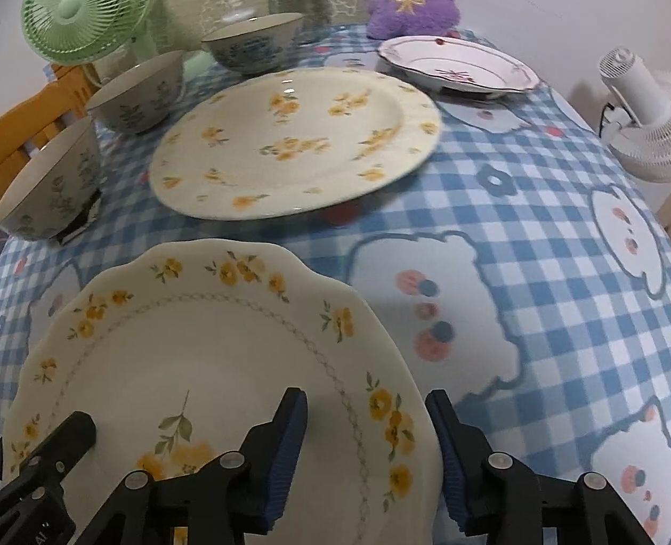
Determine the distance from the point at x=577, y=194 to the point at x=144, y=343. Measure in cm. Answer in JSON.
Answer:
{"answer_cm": 30.2}
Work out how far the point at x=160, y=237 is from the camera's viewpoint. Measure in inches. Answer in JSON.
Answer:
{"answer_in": 8.0}
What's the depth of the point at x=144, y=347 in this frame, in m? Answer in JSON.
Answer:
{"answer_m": 0.143}
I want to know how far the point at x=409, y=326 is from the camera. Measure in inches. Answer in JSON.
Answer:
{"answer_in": 5.9}
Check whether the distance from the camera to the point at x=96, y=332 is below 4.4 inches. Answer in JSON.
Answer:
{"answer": false}
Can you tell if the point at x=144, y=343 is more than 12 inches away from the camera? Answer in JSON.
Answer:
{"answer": false}
